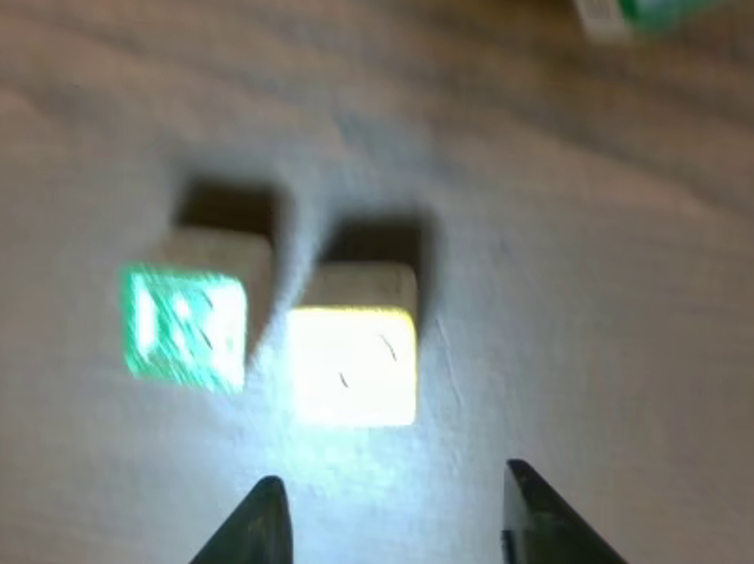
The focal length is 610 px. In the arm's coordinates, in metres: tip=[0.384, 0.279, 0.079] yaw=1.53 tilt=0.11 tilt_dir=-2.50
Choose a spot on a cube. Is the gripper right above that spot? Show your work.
Cube: pixel (352, 324)
Spot straight below the gripper: (395, 364)
Error right in the picture ≈ -0.010 m
Error up in the picture ≈ 0.010 m
Picture right, in the arm's axes = (cos(yaw), sin(yaw)) = (cos(1.53), sin(1.53)) = (0.041, 0.999)
Picture up, in the arm's axes = (-sin(yaw), cos(yaw)) = (-0.999, 0.041)
Move = error right × picture right + error up × picture up = -0.010 × (0.041, 0.999) + 0.010 × (-0.999, 0.041) = (-0.010, -0.010) m
Goal = tip + move = (0.384, 0.279) + (-0.010, -0.010) = (0.374, 0.269) m
Length of the move = √((-0.010)² + (-0.010)²) = 0.014 m
Lined up (within 0.02 m)? 0.014 < 0.02, so yes
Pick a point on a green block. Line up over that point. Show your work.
Green block: pixel (185, 305)
Spot straight below the gripper: (395, 364)
Error right in the picture ≈ -0.051 m
Error up in the picture ≈ 0.013 m
Picture right, in the arm's axes = (cos(yaw), sin(yaw)) = (cos(1.53), sin(1.53)) = (0.041, 0.999)
Picture up, in the arm's axes = (-sin(yaw), cos(yaw)) = (-0.999, 0.041)
Move = error right × picture right + error up × picture up = -0.051 × (0.041, 0.999) + 0.013 × (-0.999, 0.041) = (-0.015, -0.050) m
Goal = tip + move = (0.384, 0.279) + (-0.015, -0.050) = (0.369, 0.229) m
Length of the move = √((-0.015)² + (-0.050)²) = 0.052 m
Lined up before moving (within 0.02 m)? 0.052 ≥ 0.02, so no
